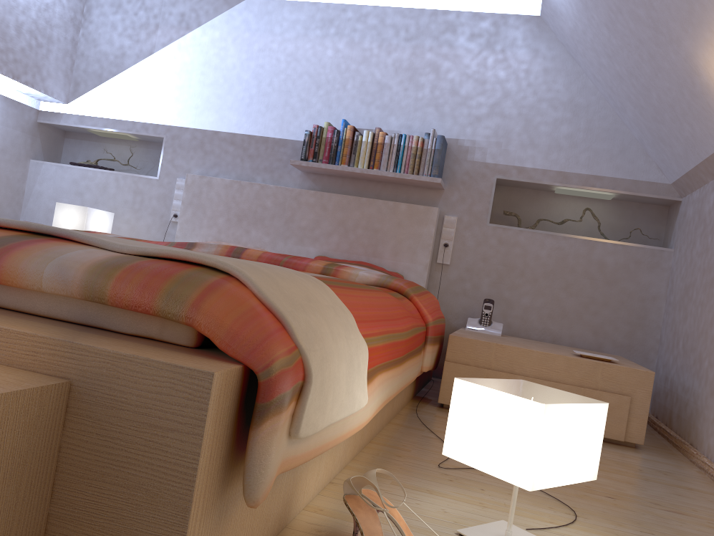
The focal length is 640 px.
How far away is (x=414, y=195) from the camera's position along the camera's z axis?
3.85 metres

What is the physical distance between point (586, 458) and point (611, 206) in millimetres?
2858

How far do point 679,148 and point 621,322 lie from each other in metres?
1.00

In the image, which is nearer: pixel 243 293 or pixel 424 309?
pixel 243 293

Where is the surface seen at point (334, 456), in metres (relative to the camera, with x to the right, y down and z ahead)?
(-0.06, 0.47, 1.58)

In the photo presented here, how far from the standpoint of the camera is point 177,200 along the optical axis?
420 cm

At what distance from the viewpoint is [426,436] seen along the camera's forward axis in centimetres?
223

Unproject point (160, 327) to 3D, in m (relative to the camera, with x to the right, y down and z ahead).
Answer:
(-0.31, 0.09, 1.00)

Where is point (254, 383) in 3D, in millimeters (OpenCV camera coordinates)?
(-157, 177, 973)

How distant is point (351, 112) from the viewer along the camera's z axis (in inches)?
156

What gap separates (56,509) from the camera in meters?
0.87

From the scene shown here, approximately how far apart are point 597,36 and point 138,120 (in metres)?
2.93

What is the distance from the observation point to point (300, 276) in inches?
53.3

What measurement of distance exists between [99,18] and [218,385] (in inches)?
172

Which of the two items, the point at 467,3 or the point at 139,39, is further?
the point at 139,39

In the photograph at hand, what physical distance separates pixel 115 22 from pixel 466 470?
3.95m

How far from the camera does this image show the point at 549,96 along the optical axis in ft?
12.1

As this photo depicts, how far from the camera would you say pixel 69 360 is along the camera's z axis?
88 cm

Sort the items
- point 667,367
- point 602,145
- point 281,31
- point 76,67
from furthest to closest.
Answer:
1. point 76,67
2. point 281,31
3. point 602,145
4. point 667,367

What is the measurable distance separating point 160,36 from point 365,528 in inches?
157

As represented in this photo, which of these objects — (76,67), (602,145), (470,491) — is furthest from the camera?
(76,67)

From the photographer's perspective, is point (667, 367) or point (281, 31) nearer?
point (667, 367)

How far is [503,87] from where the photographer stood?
3763 millimetres
